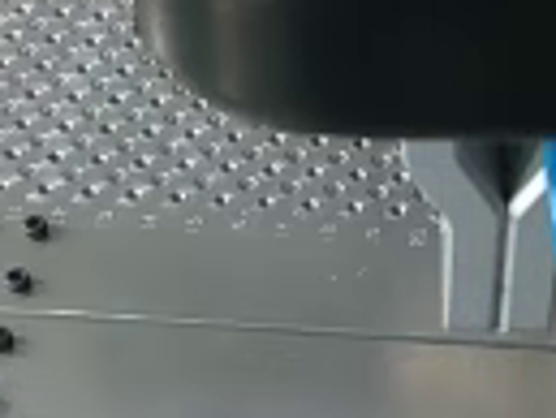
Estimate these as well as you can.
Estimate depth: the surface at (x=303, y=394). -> 20.5 inches
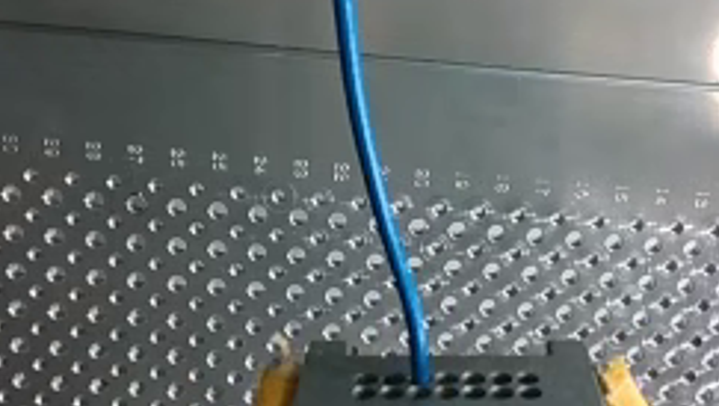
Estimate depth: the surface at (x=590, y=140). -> 16.9 inches
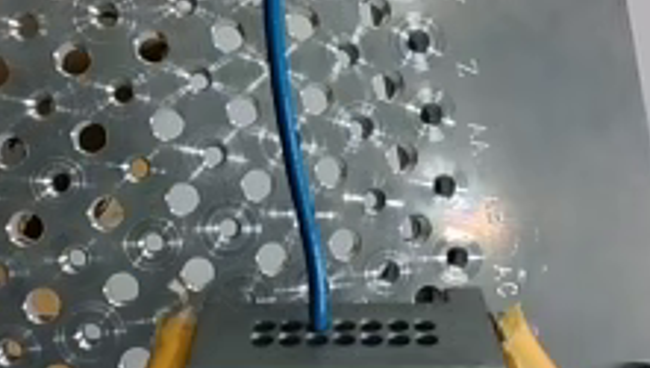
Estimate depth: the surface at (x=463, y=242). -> 9.6 inches
